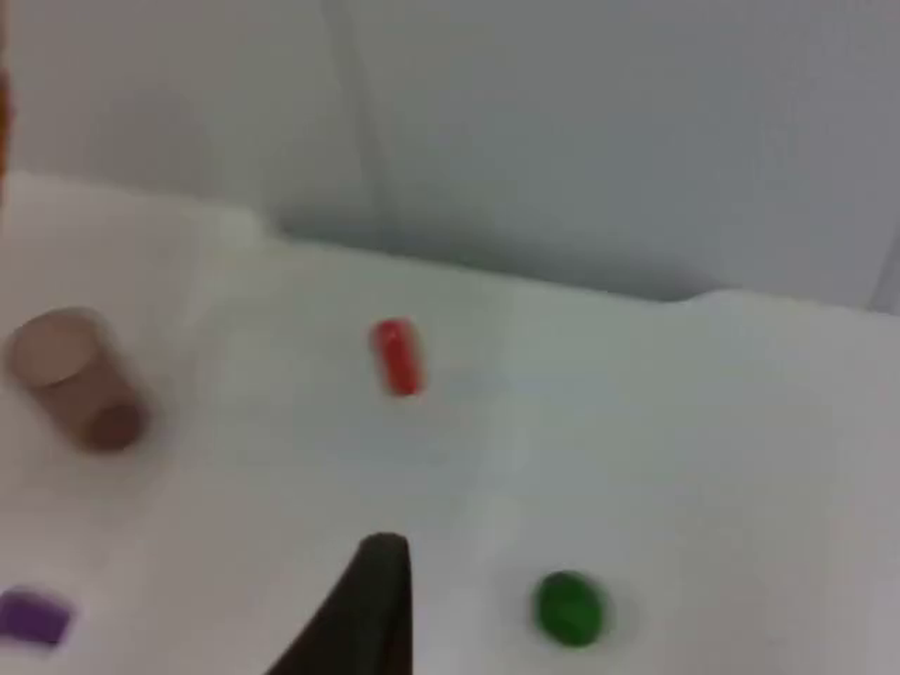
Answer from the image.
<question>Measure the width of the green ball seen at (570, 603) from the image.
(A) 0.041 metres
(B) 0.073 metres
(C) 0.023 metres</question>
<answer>A</answer>
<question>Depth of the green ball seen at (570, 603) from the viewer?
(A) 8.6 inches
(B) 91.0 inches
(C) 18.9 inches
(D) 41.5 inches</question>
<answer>C</answer>
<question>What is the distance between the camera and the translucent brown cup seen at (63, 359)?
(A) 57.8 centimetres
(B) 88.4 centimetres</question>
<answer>A</answer>
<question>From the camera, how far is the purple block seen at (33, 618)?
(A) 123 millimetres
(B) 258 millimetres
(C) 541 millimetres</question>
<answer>C</answer>
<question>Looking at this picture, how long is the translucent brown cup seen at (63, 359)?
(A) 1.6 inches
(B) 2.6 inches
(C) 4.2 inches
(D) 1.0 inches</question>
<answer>C</answer>
